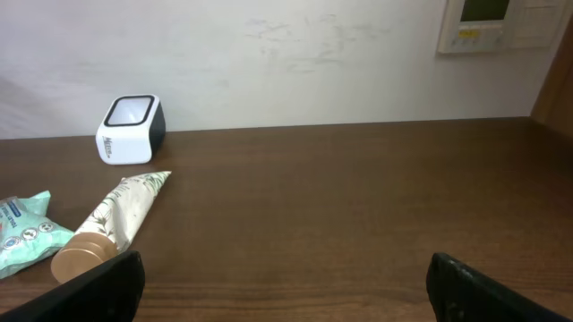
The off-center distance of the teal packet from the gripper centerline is 26.3cm left.
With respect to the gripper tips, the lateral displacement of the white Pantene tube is 18.7cm left.
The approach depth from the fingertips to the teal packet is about 16.6cm.
